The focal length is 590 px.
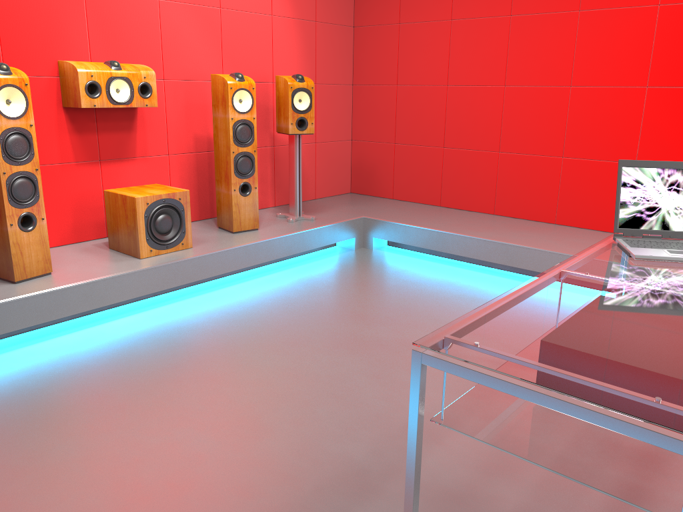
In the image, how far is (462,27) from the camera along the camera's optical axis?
15.2ft

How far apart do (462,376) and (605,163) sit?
3.49 meters

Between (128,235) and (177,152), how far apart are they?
3.12 ft

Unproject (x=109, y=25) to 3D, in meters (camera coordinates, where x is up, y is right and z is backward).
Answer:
(1.41, -1.42, -3.62)

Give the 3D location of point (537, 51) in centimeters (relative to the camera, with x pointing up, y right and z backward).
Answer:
(148, 143, -429)

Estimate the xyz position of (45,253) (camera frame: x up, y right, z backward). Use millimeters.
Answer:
(12, -1523, -3044)

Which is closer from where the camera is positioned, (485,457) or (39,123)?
(485,457)

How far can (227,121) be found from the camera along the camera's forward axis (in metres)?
3.83

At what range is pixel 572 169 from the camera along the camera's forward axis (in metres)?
4.30

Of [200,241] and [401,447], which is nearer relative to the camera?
[401,447]

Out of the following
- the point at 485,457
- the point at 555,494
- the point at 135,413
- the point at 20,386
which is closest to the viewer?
the point at 555,494

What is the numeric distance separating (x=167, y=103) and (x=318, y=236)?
4.52ft

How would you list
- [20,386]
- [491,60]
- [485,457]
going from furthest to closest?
[491,60]
[20,386]
[485,457]

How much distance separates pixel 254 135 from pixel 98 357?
1.85m

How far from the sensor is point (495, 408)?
1.40m

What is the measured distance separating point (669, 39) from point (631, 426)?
361cm

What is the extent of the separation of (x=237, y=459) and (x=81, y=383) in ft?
2.96

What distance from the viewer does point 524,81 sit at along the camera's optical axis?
4400 millimetres

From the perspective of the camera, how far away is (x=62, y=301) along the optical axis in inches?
114

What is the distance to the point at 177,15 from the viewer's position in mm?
3956

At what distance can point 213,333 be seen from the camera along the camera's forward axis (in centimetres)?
300

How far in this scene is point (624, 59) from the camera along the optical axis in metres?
3.94

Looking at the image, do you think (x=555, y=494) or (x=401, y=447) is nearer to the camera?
(x=555, y=494)
